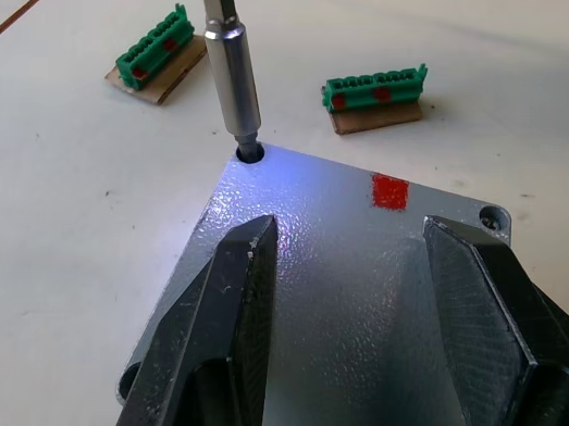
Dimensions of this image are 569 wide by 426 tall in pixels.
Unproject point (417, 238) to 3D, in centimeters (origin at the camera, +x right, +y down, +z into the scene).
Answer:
(3.2, 0.6, 10.1)

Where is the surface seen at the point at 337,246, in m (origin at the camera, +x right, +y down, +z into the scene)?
(0.013, 0.008, 0.102)

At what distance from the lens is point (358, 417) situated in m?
0.087

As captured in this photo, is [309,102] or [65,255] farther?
[309,102]

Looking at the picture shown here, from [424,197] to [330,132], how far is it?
0.302 feet

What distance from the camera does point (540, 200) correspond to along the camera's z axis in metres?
0.178

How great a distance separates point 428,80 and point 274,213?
0.148m

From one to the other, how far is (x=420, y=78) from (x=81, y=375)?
17.8 cm

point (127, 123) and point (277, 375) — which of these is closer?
point (277, 375)

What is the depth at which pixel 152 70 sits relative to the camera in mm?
197

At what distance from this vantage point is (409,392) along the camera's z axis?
0.088 m

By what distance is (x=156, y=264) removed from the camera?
16.0 cm

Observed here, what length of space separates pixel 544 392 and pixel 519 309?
0.012 m

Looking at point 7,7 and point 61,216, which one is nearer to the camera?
point 61,216

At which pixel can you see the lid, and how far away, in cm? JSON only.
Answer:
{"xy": [341, 295], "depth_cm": 9.8}

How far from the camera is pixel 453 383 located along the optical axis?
8.7cm

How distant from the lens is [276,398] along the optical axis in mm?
89

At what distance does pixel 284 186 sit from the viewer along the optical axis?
114mm
